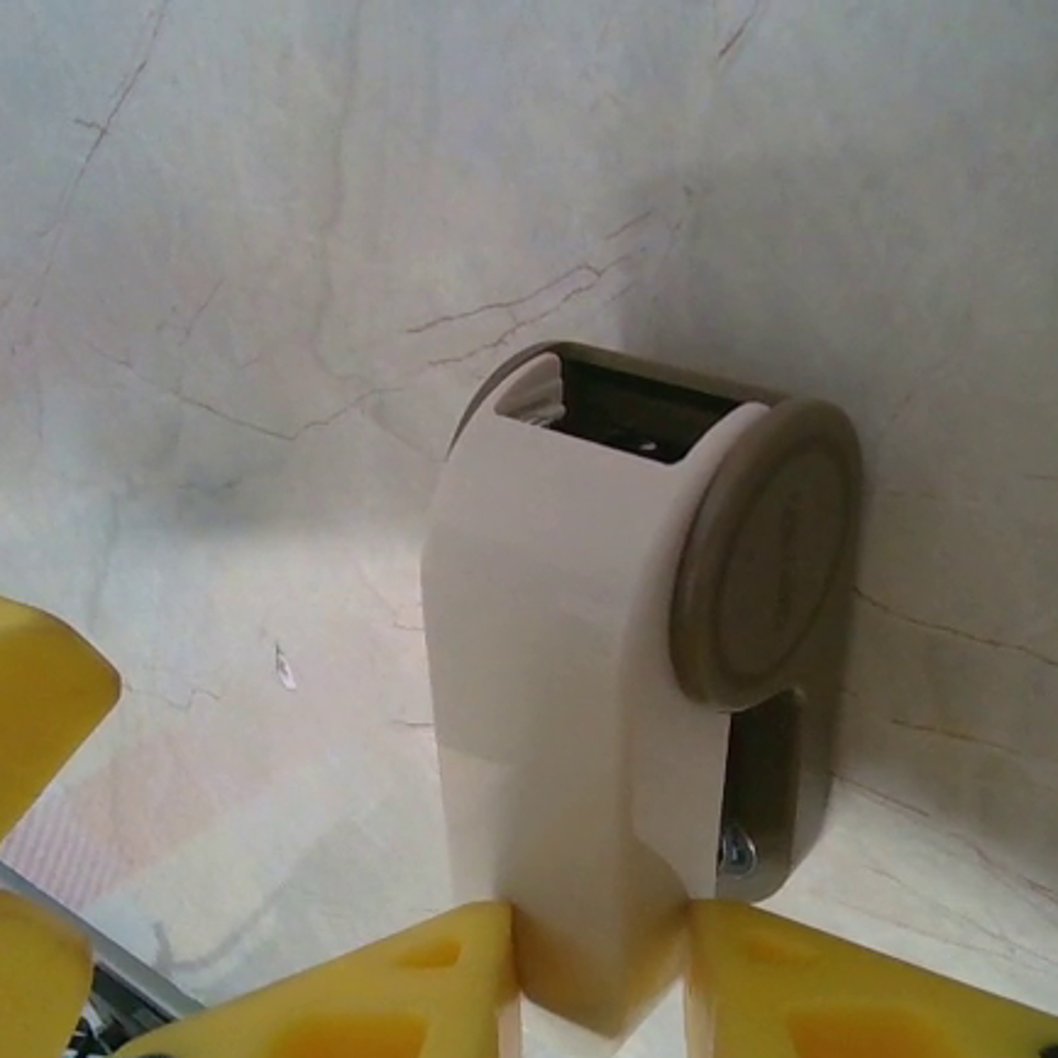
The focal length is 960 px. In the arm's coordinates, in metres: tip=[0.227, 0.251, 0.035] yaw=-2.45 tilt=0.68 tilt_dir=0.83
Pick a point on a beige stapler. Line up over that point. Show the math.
Beige stapler: at (577, 709)
Where the gripper would land: (602, 951)
Offset right in the picture ~ 0.002 m
Offset up in the picture ~ 0.034 m
Picture right, in the arm's axes = (cos(yaw), sin(yaw)) = (cos(-2.45), sin(-2.45)) = (-0.770, -0.638)
Picture up, in the arm's axes = (-sin(yaw), cos(yaw)) = (0.638, -0.770)
Move = offset right * picture right + offset up * picture up = 0.002 * (-0.770, -0.638) + 0.034 * (0.638, -0.770) = (0.020, -0.027) m
Target = tip + move = (0.227, 0.251) + (0.020, -0.027) = (0.247, 0.224) m
Distance to move = sqrt(0.020**2 + (-0.027)**2) = 0.034 m
Lined up before moving (within 0.02 m)? 0.034 >= 0.02, so no
